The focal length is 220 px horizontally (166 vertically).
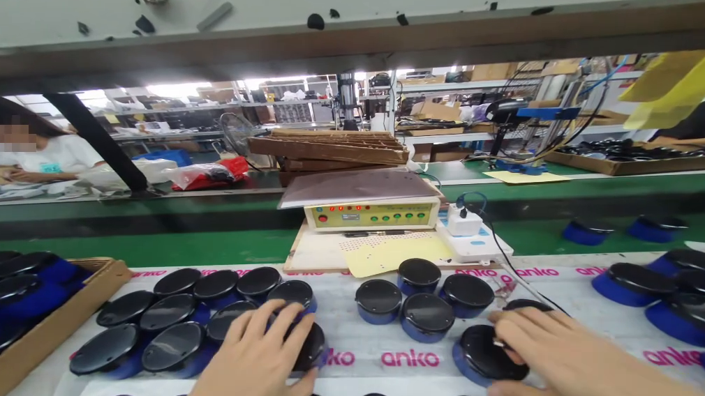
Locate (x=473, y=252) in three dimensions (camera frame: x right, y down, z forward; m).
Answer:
(0.196, 0.116, 0.341)

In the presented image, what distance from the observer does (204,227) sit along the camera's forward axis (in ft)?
3.051

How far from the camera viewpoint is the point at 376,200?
0.405 metres

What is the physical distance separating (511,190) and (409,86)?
143.4cm

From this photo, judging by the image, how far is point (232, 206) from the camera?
900mm

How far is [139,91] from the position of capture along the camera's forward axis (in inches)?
159.31

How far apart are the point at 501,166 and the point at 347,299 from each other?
916 millimetres

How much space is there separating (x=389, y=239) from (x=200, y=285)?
0.328 meters

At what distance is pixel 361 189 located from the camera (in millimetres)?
458

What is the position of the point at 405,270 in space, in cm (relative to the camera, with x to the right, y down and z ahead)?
(7.7, 14.0, 30.6)

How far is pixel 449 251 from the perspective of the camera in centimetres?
38.0

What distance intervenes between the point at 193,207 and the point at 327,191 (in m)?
0.715

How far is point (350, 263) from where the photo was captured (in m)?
0.364

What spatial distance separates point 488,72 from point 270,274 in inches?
88.33

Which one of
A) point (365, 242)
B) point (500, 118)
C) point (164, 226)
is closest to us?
point (365, 242)

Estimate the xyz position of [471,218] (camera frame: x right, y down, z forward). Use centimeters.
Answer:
(20.2, 4.6, 36.4)

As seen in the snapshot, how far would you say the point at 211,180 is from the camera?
83.6 cm

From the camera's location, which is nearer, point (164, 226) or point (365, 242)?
point (365, 242)

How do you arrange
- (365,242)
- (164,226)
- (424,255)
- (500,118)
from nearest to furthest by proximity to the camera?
(424,255) < (365,242) < (164,226) < (500,118)

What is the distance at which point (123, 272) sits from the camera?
371 mm

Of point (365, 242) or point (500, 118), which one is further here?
point (500, 118)

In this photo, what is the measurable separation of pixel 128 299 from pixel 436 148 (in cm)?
279.8

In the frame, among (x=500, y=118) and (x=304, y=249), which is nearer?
(x=304, y=249)
